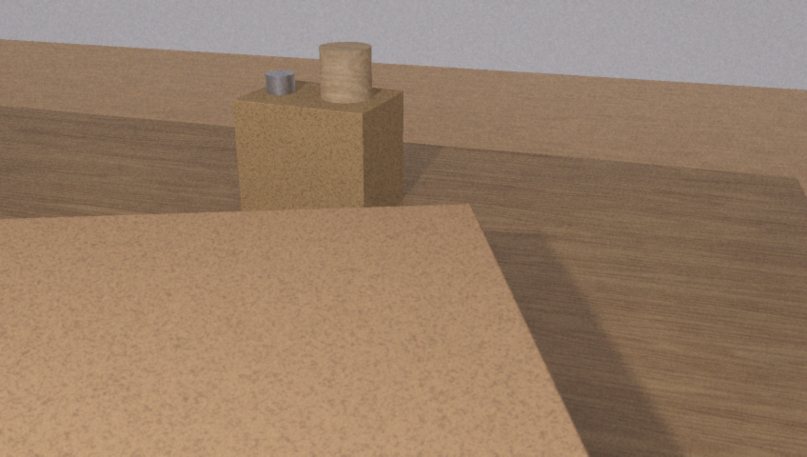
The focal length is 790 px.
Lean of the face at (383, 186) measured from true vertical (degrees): 0
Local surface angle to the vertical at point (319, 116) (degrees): 0
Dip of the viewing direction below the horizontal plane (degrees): 23
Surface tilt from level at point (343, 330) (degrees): 0
